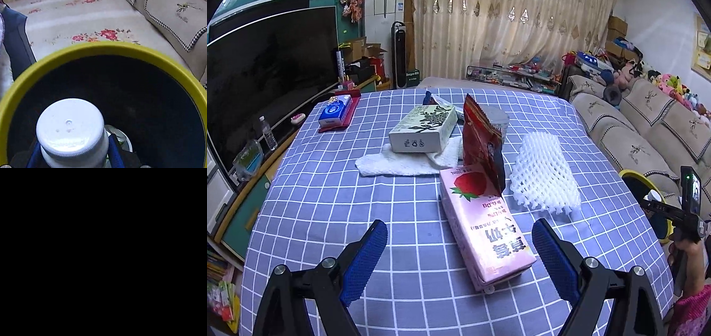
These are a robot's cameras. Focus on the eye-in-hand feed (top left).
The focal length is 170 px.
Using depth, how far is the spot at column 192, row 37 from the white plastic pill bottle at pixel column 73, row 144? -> 87.1 cm
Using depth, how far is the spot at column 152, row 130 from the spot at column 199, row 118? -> 9.5 cm
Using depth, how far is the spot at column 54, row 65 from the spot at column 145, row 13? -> 120.7 cm
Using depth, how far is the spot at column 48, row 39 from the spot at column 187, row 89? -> 106.7 cm
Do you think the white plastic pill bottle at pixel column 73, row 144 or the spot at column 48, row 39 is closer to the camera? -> The white plastic pill bottle at pixel column 73, row 144
